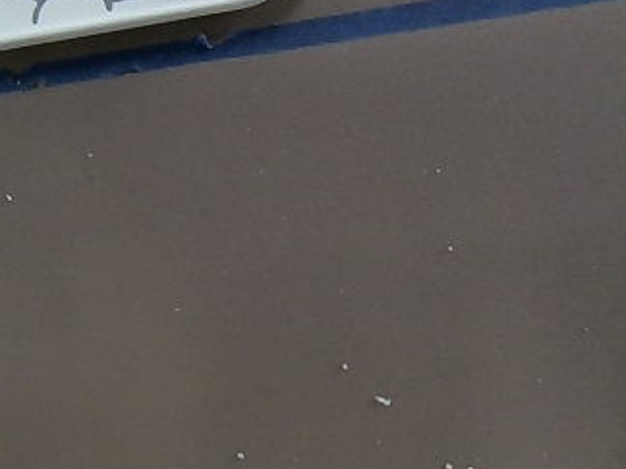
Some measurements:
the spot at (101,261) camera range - 33.3 cm
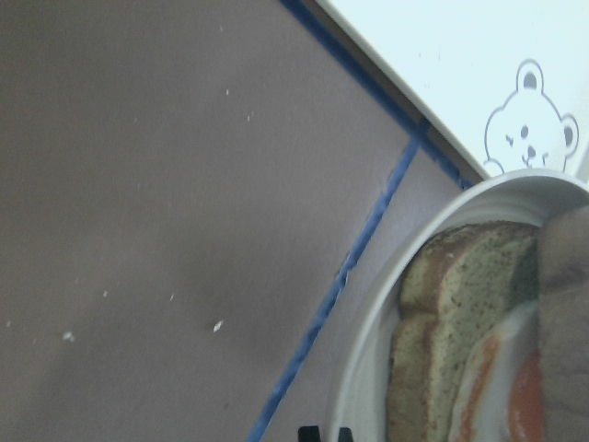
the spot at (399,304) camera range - 16.9 cm
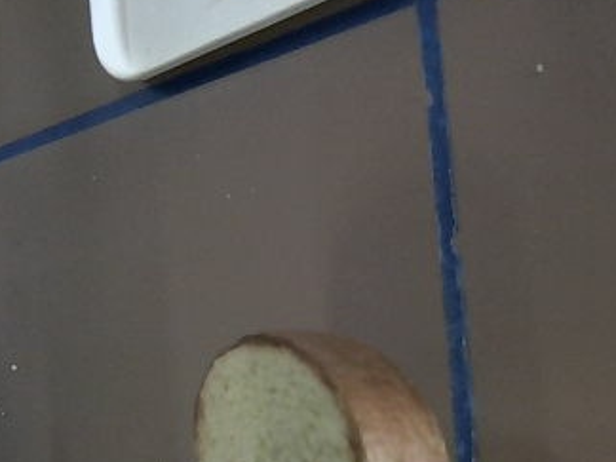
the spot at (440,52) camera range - 35.9 cm
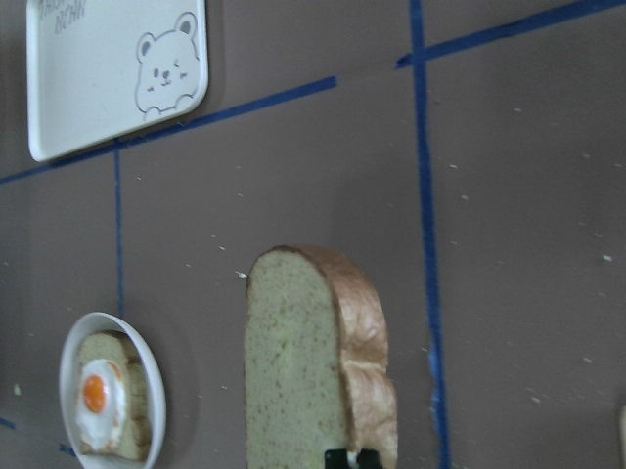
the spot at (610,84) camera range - 26.8 cm
